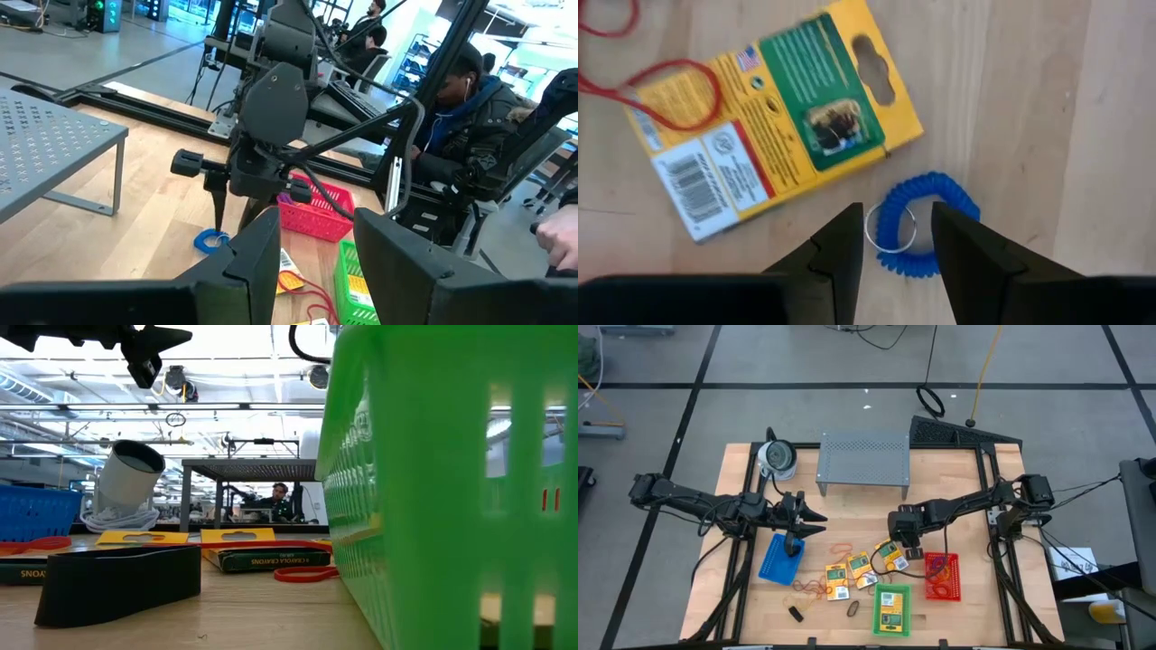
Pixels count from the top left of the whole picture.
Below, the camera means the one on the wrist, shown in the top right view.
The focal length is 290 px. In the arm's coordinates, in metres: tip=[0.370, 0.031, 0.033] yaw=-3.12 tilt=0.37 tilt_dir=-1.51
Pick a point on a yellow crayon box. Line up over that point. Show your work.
Yellow crayon box: at (773, 117)
Spot straight below the gripper: (892, 205)
Gap right in the picture: about -0.051 m
Gap up in the picture: about 0.039 m
Picture right, in the arm's axes = (cos(yaw), sin(yaw)) = (cos(-3.12), sin(-3.12)) = (-1.000, -0.022)
Picture up, in the arm's axes = (-sin(yaw), cos(yaw)) = (0.022, -1.000)
Move = gap right * picture right + gap up * picture up = -0.051 * (-1.000, -0.022) + 0.039 * (0.022, -1.000) = (0.052, -0.038) m
Goal = tip + move = (0.370, 0.031) + (0.052, -0.038) = (0.422, -0.007) m
Distance to move = sqrt(0.052^2 + (-0.038)^2) = 0.064 m
Already lined up (within 0.02 m)? 0.064 >= 0.02, so no
